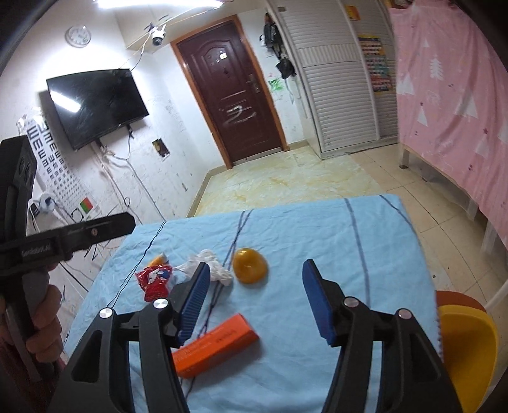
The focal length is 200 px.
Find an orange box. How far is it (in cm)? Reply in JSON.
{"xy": [230, 337], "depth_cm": 14.5}
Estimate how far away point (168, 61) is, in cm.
170.0
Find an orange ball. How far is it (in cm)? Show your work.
Position in the image: (249, 264)
Opposite edges: (244, 248), (255, 282)
Size in the image = √((255 − 244)² + (282 − 248)²) = 36 px
True size ≈ 4.1 cm
Distance from the camera = focal length × true size / size in the image = 200 × 4.1 / 36 = 22.8 cm
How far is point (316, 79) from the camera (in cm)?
146.3
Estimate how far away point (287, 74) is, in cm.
150.6
